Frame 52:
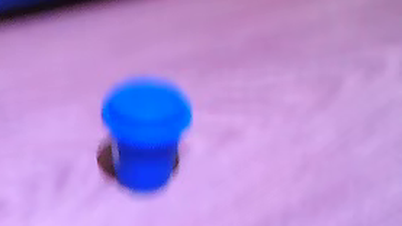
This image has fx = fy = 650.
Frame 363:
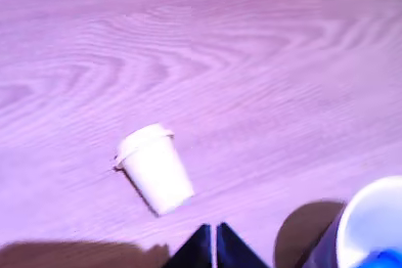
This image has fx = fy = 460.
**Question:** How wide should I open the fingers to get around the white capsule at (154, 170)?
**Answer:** 3.0 centimeters

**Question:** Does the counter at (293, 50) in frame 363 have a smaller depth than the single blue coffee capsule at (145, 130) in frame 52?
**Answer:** No

